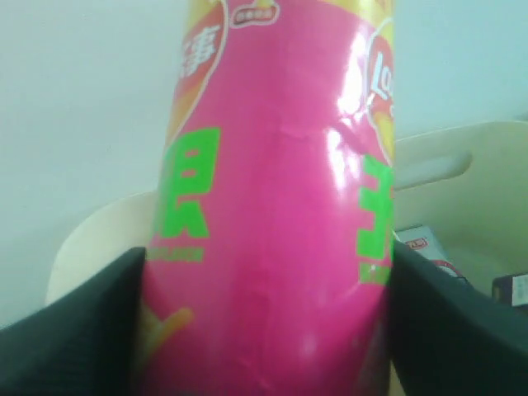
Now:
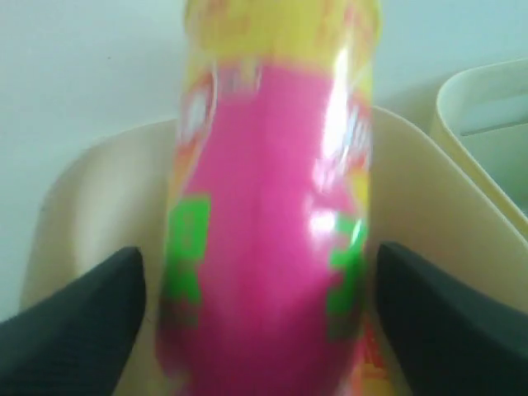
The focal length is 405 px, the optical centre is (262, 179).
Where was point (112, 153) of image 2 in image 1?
[107, 218]
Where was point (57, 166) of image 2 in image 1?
[63, 230]
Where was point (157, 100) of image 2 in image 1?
[142, 178]
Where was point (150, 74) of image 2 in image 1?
[137, 161]
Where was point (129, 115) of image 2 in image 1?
[121, 189]
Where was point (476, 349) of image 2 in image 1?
on the gripper
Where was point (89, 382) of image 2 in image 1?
on the gripper
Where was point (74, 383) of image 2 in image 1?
on the gripper
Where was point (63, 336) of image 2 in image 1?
on the gripper
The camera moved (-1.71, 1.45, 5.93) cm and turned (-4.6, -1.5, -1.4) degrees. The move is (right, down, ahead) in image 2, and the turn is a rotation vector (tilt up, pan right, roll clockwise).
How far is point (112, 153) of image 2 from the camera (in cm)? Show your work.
Match in image 1: (107, 218)
Lens distortion: small
Corrected for the turn = (107, 218) rotated by (4.6, 1.5, 1.4) degrees = (119, 182)
Disparity in y = 182 - 153 = 29 px
Pixels from centre = 182 - 179 = 3 px
Depth = (focal length * move down - pixels from centre * move ahead) / disparity = (405 * 1.45 - 3 * 5.93) / 29 = (587.25 - 17.79) / 29 = 569.46 / 29 = 19.6 cm
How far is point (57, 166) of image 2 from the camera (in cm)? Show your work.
Match in image 1: (63, 230)
Lens distortion: small
Corrected for the turn = (63, 230) rotated by (4.6, 1.5, 1.4) degrees = (76, 192)
Disparity in y = 192 - 166 = 26 px
Pixels from centre = 192 - 179 = 13 px
Depth = (focal length * move down - pixels from centre * move ahead) / disparity = (405 * 1.45 - 13 * 5.93) / 26 = (587.25 - 77.09) / 26 = 510.16 / 26 = 19.6 cm
